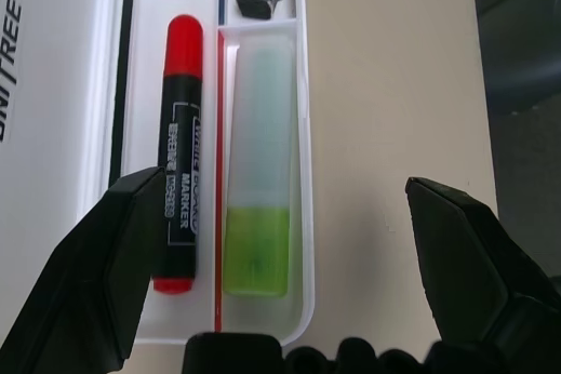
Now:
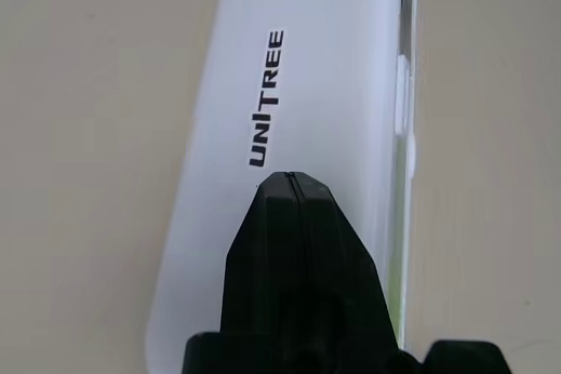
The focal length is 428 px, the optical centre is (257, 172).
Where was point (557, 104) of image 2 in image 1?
[435, 38]
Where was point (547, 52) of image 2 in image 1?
out of view
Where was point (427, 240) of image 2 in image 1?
[328, 180]
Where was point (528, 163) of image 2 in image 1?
[412, 98]
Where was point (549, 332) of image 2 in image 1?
hidden
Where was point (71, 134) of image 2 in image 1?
out of view
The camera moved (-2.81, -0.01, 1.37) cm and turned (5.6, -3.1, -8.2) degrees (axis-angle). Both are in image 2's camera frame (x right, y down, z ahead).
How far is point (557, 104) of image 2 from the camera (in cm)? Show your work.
Match in image 1: (435, 38)
Lens distortion: small
Corrected for the turn = (435, 38) rotated by (-5.6, 3.1, 8.2) degrees = (473, 108)
Parallax in x = 473 - 557 = -84 px
Pixels from centre = 473 - 257 = 216 px
Depth = (focal length · move right - pixels from centre · move ahead) / parallax = (428 · (-2.81) - 216 · 1.37) / (-84) = (-1202.68 - 295.92) / (-84) = -1498.6 / (-84) = 17.8 cm
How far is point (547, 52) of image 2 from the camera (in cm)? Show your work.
Match in image 1: out of view, so can't triangulate
Estimated depth ≈ 18.2 cm
